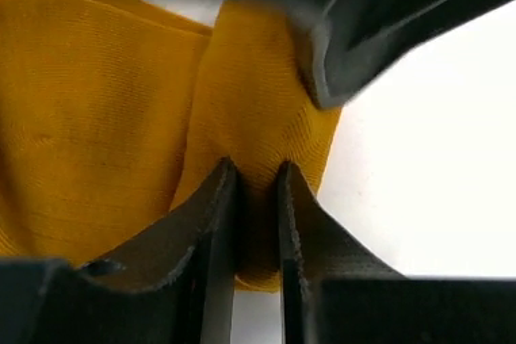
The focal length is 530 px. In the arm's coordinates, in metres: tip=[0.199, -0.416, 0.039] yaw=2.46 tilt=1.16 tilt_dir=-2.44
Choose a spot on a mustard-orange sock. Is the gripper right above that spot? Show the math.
Mustard-orange sock: at (41, 107)
Going straight down, the gripper lands at: (261, 173)
Error right in the picture ≈ -0.059 m
Error up in the picture ≈ 0.018 m
Picture right, in the arm's axes = (cos(yaw), sin(yaw)) = (cos(2.46), sin(2.46)) = (-0.777, 0.630)
Picture up, in the arm's axes = (-sin(yaw), cos(yaw)) = (-0.630, -0.777)
Move = error right × picture right + error up × picture up = -0.059 × (-0.777, 0.630) + 0.018 × (-0.630, -0.777) = (0.035, -0.051) m
Target = tip + move = (0.199, -0.416) + (0.035, -0.051) = (0.234, -0.467) m
Distance to move = √(0.035² + (-0.051)²) = 0.062 m
Lined up (within 0.02 m)? 0.062 ≥ 0.02, so no
